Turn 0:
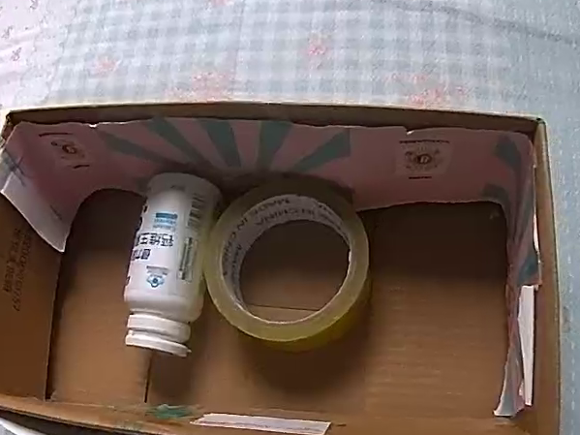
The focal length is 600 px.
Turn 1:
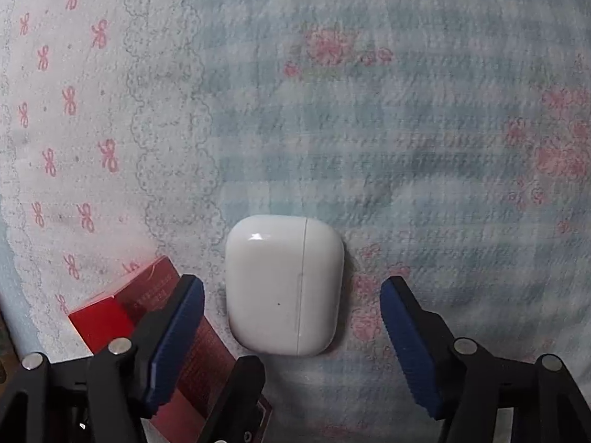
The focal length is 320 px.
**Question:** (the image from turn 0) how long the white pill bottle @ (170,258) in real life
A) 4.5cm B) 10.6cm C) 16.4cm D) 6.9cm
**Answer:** B)

